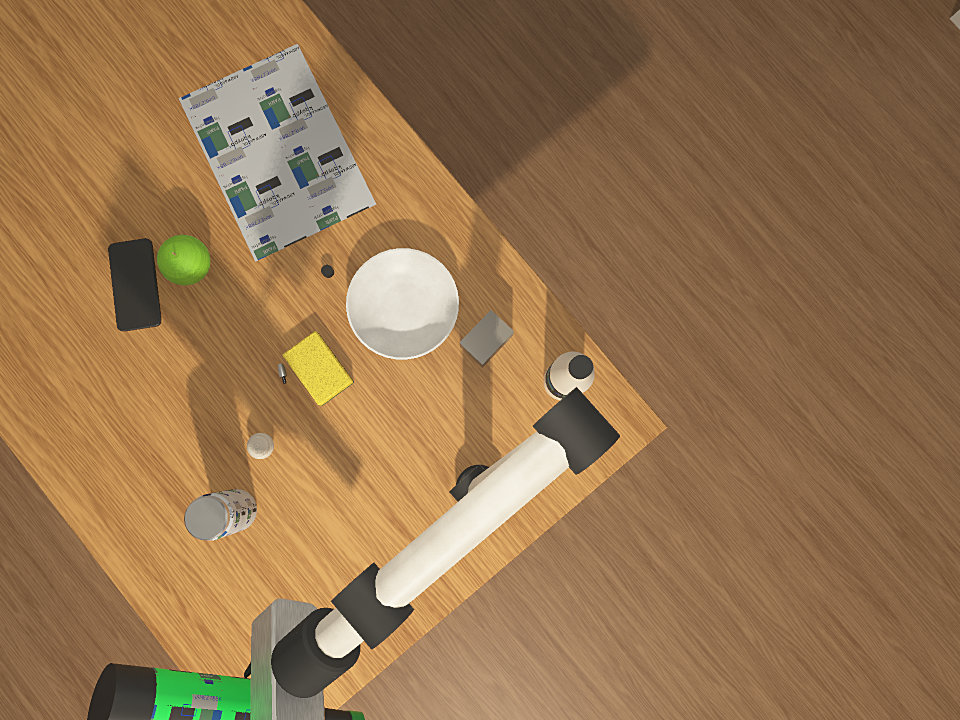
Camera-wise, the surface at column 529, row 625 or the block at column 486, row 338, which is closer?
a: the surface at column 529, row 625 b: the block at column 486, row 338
b

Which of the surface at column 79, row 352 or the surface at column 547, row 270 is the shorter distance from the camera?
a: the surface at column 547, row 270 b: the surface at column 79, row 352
b

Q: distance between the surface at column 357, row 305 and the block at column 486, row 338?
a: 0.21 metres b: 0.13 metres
a

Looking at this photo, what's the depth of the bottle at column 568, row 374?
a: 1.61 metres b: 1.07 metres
b

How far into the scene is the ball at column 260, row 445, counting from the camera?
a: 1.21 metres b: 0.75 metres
a

